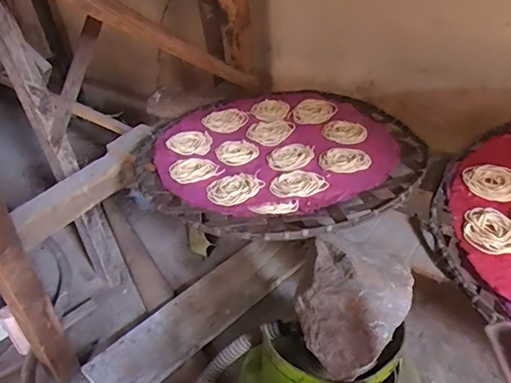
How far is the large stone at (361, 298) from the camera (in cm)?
53.0
